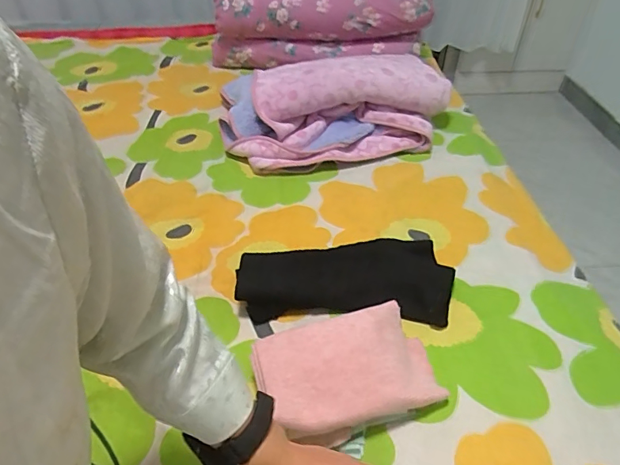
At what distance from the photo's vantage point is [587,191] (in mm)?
1859

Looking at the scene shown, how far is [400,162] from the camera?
1.07 meters

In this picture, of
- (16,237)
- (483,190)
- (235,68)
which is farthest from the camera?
(235,68)

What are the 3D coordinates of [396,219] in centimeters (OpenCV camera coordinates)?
(18.0, -2.7, 95.0)

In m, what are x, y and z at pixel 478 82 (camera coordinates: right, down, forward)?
(0.882, -0.787, 2.396)

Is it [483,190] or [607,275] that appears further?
[607,275]

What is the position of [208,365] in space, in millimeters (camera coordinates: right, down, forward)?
(-95, 124, 424)

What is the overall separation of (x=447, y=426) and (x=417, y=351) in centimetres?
10.8

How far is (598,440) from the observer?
1.978 ft

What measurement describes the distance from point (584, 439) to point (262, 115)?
845 millimetres

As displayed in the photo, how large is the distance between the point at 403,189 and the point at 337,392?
21.71 inches

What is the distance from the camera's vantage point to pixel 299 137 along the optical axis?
104.8 centimetres

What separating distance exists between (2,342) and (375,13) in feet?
4.33

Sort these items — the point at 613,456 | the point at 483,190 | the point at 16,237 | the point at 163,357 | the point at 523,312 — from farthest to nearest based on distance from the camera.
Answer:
1. the point at 483,190
2. the point at 523,312
3. the point at 613,456
4. the point at 163,357
5. the point at 16,237

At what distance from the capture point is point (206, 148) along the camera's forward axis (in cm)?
111.7

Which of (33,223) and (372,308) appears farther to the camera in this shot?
(372,308)

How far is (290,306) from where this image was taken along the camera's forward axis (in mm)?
744

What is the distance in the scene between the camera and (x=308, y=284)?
0.77m

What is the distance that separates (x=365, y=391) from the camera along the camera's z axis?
587 millimetres

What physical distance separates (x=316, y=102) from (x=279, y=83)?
0.10 meters

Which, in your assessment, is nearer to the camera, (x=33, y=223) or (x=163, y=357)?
(x=33, y=223)

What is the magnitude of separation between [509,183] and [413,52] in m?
0.55

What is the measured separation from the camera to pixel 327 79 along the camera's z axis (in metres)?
1.04
